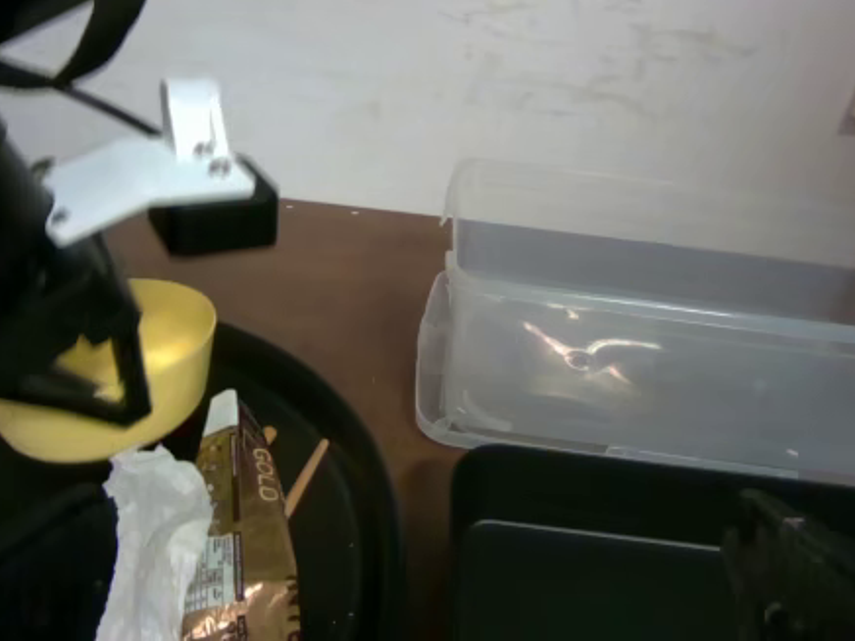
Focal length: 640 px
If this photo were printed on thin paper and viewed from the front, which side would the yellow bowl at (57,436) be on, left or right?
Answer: left
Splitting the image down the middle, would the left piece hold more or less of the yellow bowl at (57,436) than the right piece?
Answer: more
